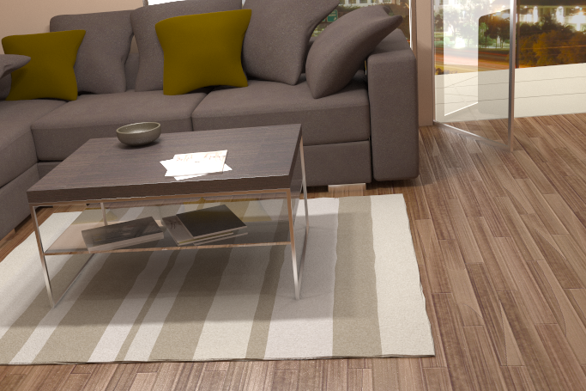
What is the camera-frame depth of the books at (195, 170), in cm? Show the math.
Edges: (166, 170), (231, 169)
Physical size parallel to the image plane ≈ 28.3 cm
Size in the image = √((231 - 166)² + (170 - 169)²) = 65 px
Focal length ≈ 760 px
Distance from the camera = focal length × physical size / size in the image = 760 × 28.3 / 65 = 330.9 cm
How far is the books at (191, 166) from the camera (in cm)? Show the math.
Edges: (160, 162), (226, 154)
Physical size parallel to the image plane ≈ 28.9 cm
Size in the image = √((226 - 160)² + (162 - 154)²) = 66 px
Distance from the camera = focal length × physical size / size in the image = 760 × 28.9 / 66 = 332.8 cm
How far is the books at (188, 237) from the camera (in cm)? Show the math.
Edges: (163, 219), (232, 235)
Physical size parallel to the image plane ≈ 32.0 cm
Size in the image = √((232 - 163)² + (235 - 219)²) = 71 px
Distance from the camera = focal length × physical size / size in the image = 760 × 32.0 / 71 = 342.5 cm
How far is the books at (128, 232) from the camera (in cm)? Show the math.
Edges: (84, 242), (160, 227)
Physical size parallel to the image plane ≈ 34.7 cm
Size in the image = √((160 - 84)² + (242 - 227)²) = 77 px
Distance from the camera = focal length × physical size / size in the image = 760 × 34.7 / 77 = 342.5 cm
